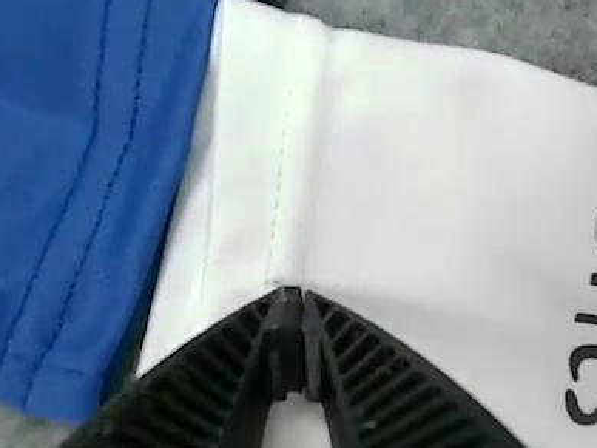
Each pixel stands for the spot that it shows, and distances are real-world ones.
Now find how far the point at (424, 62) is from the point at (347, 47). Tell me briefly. Straight line: 1.4 cm.
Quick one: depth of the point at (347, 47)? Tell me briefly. Around 12.4 cm.
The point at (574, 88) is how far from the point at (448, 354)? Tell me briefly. Roughly 5.3 cm in a straight line.
